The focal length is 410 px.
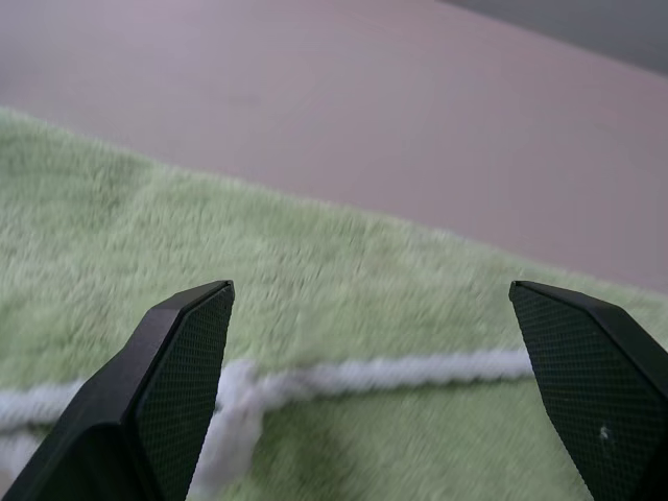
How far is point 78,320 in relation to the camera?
12.0 cm

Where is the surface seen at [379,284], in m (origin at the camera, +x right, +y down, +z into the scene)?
(0.018, 0.012, 0.144)

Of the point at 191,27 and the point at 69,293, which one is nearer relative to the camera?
the point at 69,293

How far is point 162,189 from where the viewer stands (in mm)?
159

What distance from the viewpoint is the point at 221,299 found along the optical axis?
9.4 cm

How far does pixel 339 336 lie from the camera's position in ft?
0.421

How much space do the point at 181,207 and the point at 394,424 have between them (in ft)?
0.350

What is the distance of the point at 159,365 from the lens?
0.207ft

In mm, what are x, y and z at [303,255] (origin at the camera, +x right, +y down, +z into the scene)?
(-9, 2, 148)

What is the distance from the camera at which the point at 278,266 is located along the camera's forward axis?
5.65 inches

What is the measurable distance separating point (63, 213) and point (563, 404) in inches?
6.38

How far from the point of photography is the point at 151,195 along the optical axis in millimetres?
157

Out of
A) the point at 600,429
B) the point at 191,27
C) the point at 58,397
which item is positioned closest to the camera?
the point at 600,429

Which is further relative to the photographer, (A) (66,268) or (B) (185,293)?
(A) (66,268)

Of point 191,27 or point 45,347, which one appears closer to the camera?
point 45,347

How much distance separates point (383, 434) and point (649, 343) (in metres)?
0.072

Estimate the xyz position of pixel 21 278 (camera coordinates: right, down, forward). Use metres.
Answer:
(-0.096, 0.009, 0.127)

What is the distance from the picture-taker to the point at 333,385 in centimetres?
11.9

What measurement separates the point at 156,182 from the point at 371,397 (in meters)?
0.114

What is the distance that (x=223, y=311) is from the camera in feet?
0.316

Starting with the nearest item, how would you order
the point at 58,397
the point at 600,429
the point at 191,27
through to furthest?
the point at 600,429, the point at 58,397, the point at 191,27

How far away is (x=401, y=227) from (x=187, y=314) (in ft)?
0.351

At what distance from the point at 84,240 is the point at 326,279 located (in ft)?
0.279
